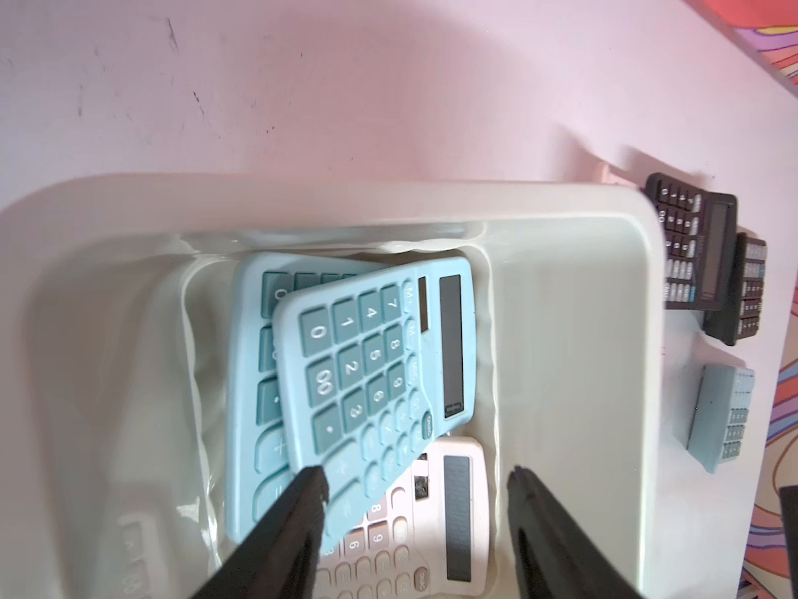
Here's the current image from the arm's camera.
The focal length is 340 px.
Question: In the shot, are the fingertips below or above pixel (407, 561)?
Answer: The fingertips appear above pixel (407, 561) in the shot.

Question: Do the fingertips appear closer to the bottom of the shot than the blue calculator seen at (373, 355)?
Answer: Yes.

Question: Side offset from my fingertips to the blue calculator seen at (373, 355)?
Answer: Close to 22 mm left.

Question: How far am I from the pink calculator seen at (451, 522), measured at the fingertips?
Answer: I'd put it at 192 mm.

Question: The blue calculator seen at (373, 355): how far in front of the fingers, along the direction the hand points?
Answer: Close to 85 mm.

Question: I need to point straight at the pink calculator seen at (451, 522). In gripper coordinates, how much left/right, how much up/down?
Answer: Go 28 mm right and 167 mm down.

